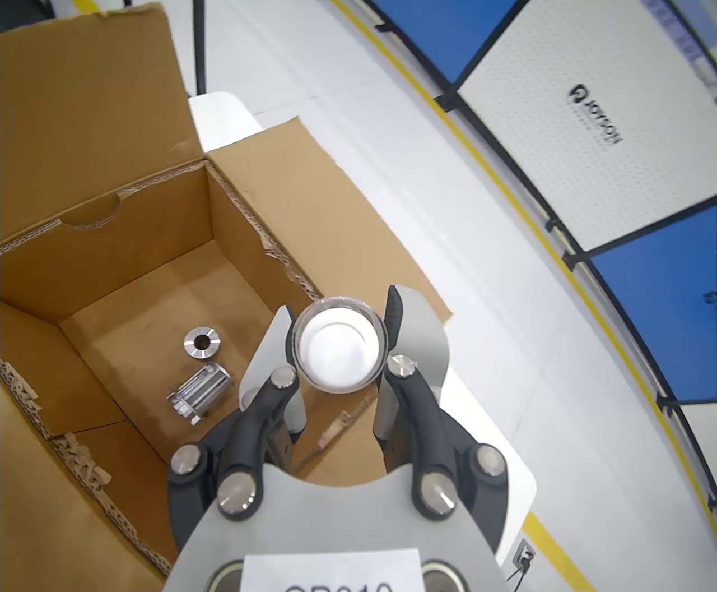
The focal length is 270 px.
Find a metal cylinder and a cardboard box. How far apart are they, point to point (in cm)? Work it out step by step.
Metal cylinder: pixel (210, 381), depth ≈ 31.9 cm
Cardboard box: pixel (133, 239), depth ≈ 29.4 cm
Difference in the image plane ≈ 18.3 cm
Depth difference = 31.9 − 29.4 = 2.5 cm
Distance = √(difference in the image plane² + depth difference²) = √(18.3² + 2.5²) = 18.5 cm
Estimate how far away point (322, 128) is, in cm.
138.7
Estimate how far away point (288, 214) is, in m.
0.286
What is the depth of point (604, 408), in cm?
164.9
